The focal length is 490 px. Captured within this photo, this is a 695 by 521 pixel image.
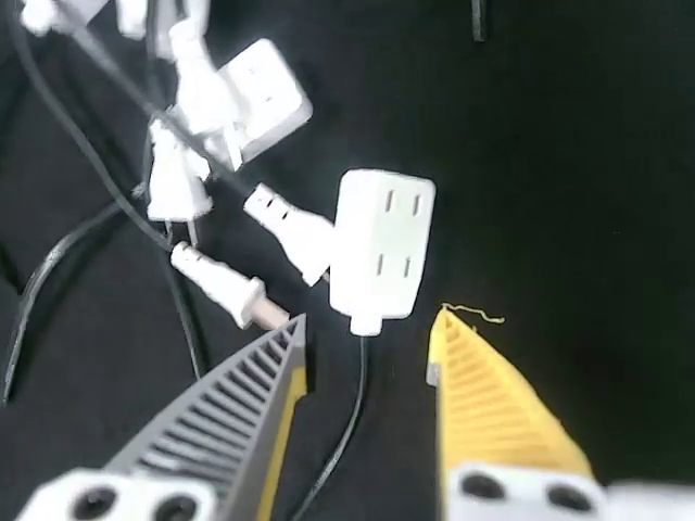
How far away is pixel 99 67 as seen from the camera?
0.209 m

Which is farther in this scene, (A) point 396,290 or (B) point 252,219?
(B) point 252,219

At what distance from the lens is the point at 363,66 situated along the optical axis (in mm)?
196

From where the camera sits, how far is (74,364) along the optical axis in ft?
0.679

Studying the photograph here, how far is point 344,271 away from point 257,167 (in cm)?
6.0

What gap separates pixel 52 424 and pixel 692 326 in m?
0.254

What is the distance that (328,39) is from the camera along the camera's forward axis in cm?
19.7

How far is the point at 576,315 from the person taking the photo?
18.4 cm

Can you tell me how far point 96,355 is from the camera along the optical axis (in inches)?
8.11

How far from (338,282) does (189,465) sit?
0.100 m

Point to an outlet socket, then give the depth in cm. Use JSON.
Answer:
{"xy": [383, 244], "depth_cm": 16.7}

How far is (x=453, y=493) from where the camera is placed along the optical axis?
0.237ft

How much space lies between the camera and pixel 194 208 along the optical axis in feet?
0.605

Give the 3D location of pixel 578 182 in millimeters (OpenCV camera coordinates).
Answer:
(91, -27, 186)

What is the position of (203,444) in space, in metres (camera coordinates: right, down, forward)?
(-0.023, 0.033, 0.085)

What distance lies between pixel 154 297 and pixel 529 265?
14.9 centimetres

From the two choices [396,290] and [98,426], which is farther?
[98,426]

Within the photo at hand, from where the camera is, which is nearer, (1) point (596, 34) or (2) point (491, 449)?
(2) point (491, 449)
